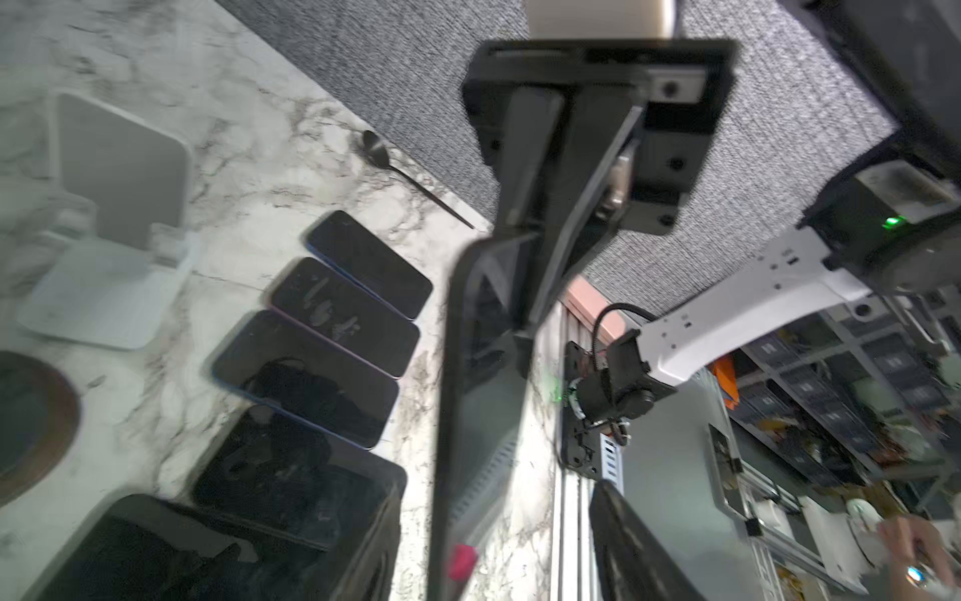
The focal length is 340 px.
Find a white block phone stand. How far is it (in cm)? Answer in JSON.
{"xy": [105, 295], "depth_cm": 24.7}
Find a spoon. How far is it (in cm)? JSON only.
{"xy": [375, 151], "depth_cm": 49.0}
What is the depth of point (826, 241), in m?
0.283
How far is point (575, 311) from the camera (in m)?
0.626
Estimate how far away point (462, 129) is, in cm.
58.4
